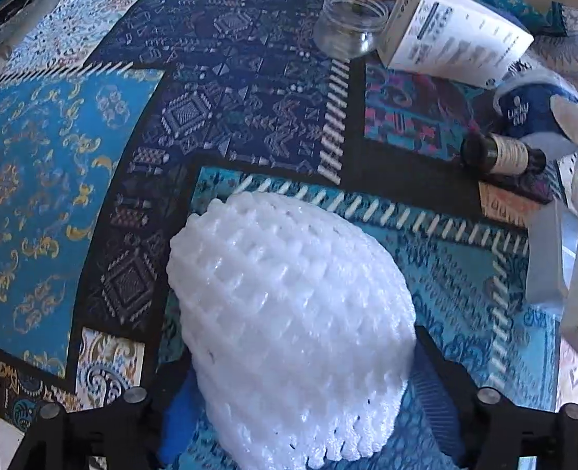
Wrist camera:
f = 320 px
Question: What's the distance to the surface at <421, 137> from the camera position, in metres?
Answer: Close to 0.195 metres.

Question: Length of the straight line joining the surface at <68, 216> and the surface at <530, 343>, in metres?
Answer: Around 0.291 metres.

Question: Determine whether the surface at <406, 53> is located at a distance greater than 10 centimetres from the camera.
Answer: Yes

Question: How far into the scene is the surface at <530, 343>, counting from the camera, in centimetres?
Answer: Approximately 15.4 centimetres.

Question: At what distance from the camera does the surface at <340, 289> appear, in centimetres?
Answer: About 9.7 centimetres from the camera.

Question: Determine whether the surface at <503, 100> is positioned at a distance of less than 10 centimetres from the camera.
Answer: No

